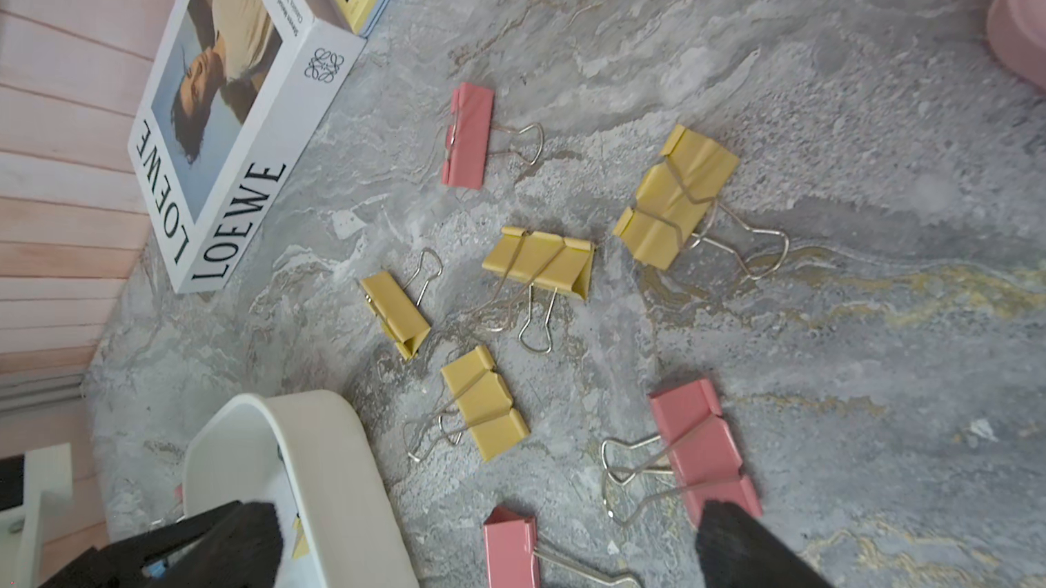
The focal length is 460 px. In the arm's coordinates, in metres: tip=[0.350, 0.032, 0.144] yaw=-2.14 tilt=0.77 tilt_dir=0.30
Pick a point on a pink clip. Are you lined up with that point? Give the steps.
Pink clip: at (513, 572)
Going straight down, the gripper lands at: (665, 398)
Gap right in the image ≈ -0.078 m
Gap up in the image ≈ -0.099 m
Image right, in the arm's axes = (cos(yaw), sin(yaw)) = (cos(-2.14), sin(-2.14)) = (-0.539, -0.842)
Image up, in the arm's axes = (-sin(yaw), cos(yaw)) = (0.842, -0.539)
Move = gap right × image right + gap up × image up = -0.078 × (-0.539, -0.842) + (-0.099) × (0.842, -0.539) = (-0.041, 0.119) m
Target = tip + move = (0.350, 0.032) + (-0.041, 0.119) = (0.309, 0.151) m
Length of the move = √((-0.041)² + 0.119²) = 0.126 m
Lined up (within 0.02 m)? 0.126 ≥ 0.02, so no
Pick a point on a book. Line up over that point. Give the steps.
Book: at (230, 107)
Going straight down, the gripper lands at: (665, 398)
Gap right in the image ≈ -0.308 m
Gap up in the image ≈ 0.159 m
Image right, in the arm's axes = (cos(yaw), sin(yaw)) = (cos(-2.14), sin(-2.14)) = (-0.539, -0.842)
Image up, in the arm's axes = (-sin(yaw), cos(yaw)) = (0.842, -0.539)
Move = gap right × image right + gap up × image up = -0.308 × (-0.539, -0.842) + 0.159 × (0.842, -0.539) = (0.300, 0.174) m
Target = tip + move = (0.350, 0.032) + (0.300, 0.174) = (0.650, 0.206) m
Length of the move = √(0.300² + 0.174²) = 0.347 m
Lined up to begin with (within 0.02 m)? 0.347 ≥ 0.02, so no
